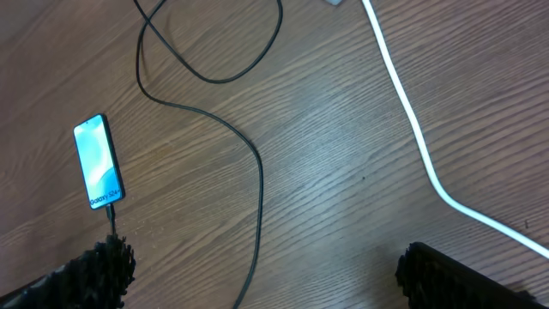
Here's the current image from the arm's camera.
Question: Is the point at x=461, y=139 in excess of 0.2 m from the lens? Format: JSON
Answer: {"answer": true}

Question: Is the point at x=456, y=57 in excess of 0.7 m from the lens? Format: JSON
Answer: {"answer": false}

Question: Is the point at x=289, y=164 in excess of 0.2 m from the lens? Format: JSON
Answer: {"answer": true}

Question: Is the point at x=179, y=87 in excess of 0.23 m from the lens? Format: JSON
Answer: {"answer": true}

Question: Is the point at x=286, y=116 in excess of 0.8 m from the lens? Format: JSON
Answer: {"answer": false}

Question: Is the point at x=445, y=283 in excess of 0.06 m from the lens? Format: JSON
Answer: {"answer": true}

